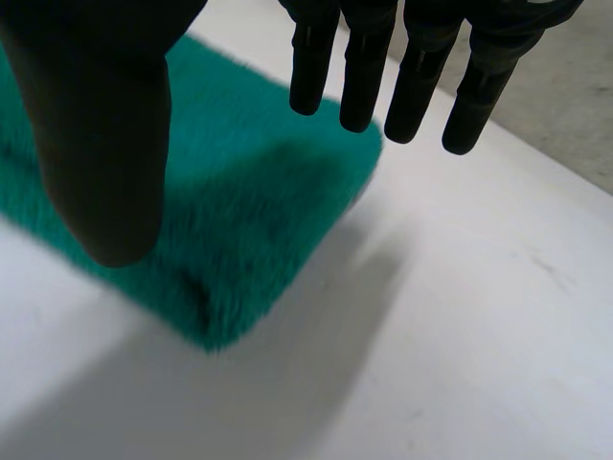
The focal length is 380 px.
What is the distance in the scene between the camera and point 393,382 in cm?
15.1

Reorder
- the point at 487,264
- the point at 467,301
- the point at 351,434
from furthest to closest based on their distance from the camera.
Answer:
the point at 487,264 → the point at 467,301 → the point at 351,434

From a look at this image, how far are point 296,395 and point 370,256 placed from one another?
0.306ft

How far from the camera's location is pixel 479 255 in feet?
0.829

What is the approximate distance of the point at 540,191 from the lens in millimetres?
419

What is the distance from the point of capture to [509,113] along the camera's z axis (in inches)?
23.14

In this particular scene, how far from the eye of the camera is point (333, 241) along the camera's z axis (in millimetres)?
202

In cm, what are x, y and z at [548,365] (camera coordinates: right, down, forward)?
(12.9, 7.3, 19.6)

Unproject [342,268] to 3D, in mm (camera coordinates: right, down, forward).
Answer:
(20, 21, 189)

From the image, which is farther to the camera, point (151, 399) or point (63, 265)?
point (63, 265)

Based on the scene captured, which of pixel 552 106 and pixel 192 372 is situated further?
pixel 552 106

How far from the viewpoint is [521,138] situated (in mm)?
592

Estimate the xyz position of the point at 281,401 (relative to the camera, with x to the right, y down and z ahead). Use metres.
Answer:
(-0.007, 0.059, 0.128)

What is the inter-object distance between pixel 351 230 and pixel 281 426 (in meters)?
0.117

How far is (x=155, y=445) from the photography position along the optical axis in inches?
4.12

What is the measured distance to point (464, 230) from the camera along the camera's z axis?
269 millimetres

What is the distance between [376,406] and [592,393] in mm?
135

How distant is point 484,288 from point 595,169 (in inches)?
19.06

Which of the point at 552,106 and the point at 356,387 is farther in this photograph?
the point at 552,106

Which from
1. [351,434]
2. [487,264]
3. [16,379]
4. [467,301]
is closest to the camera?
[16,379]

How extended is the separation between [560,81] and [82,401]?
66.6 cm

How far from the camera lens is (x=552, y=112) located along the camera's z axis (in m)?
0.559

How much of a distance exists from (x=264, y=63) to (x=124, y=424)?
0.326m
